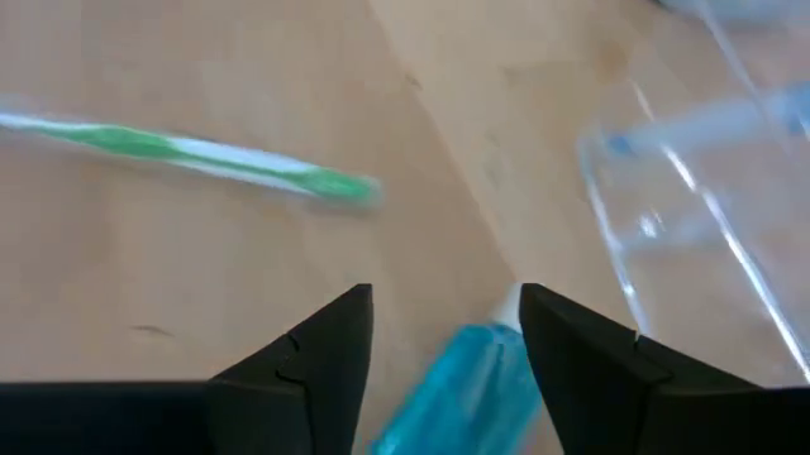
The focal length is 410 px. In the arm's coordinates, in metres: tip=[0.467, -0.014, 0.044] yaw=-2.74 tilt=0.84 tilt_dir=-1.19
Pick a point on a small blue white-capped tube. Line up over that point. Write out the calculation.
Small blue white-capped tube: pixel (462, 372)
Spot straight below the gripper: (433, 336)
Offset right in the image ≈ 0.009 m
Offset up in the image ≈ -0.012 m
Image right, in the arm's axes = (cos(yaw), sin(yaw)) = (cos(-2.74), sin(-2.74)) = (-0.920, -0.391)
Image up, in the arm's axes = (-sin(yaw), cos(yaw)) = (0.391, -0.920)
Move = offset right × image right + offset up × image up = 0.009 × (-0.920, -0.391) + (-0.012) × (0.391, -0.920) = (-0.013, 0.008) m
New position = tip + move = (0.467, -0.014) + (-0.013, 0.008) = (0.454, -0.006) m
Distance to move = √((-0.013)² + 0.008²) = 0.015 m
Lined up already (within 0.02 m)? 0.015 < 0.02, so yes
